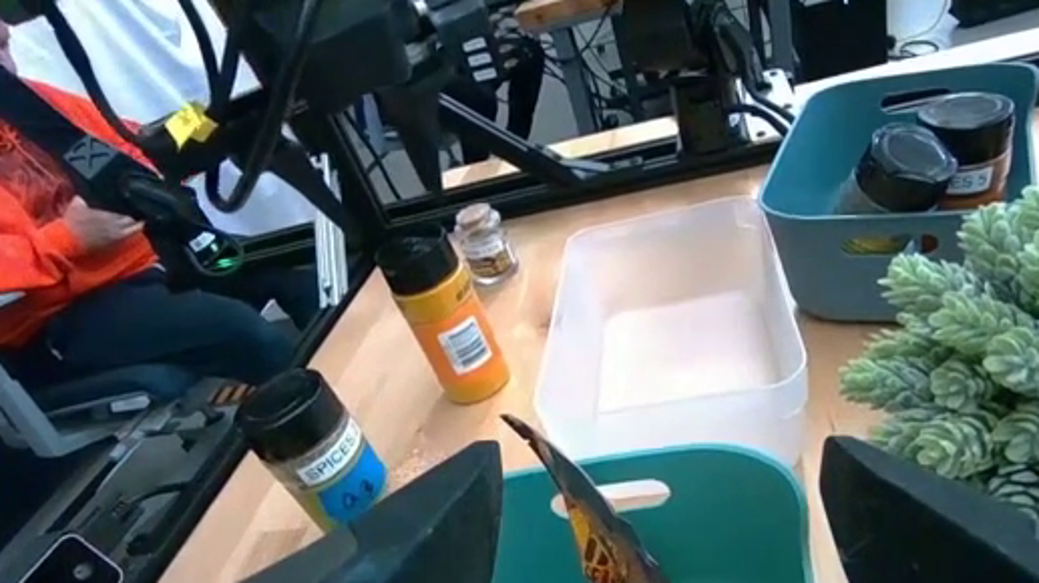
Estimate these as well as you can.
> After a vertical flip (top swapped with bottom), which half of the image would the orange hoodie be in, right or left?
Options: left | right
left
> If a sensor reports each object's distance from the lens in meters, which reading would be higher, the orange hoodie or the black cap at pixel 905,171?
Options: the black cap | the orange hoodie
the orange hoodie
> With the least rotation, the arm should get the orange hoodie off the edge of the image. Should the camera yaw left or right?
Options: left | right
right
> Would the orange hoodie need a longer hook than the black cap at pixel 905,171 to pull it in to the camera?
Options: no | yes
yes
